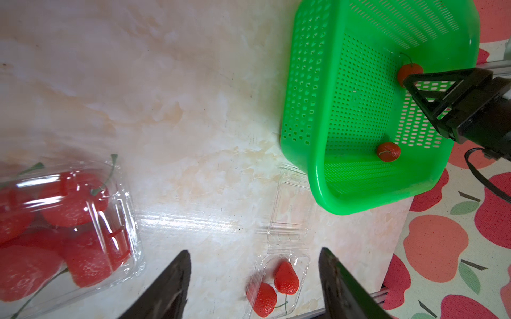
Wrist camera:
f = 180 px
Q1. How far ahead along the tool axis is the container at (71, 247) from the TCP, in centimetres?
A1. 2.3 cm

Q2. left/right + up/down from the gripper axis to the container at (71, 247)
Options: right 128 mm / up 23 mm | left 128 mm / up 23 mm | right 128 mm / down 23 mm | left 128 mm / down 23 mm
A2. left 128 mm / down 23 mm

